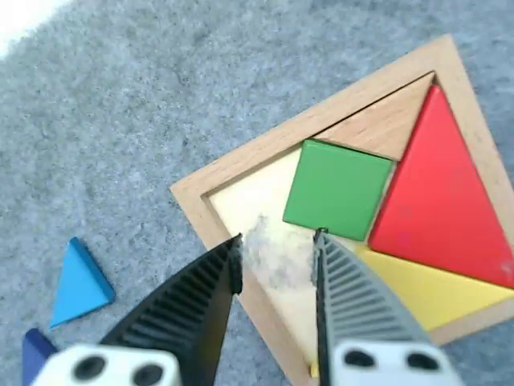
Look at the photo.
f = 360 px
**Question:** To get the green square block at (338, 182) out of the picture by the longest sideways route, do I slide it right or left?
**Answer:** left

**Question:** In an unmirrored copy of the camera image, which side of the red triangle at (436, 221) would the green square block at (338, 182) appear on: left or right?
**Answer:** left

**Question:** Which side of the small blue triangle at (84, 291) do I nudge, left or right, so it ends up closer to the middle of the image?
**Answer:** left

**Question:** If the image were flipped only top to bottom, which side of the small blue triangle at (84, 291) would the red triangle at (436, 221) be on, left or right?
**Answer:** right

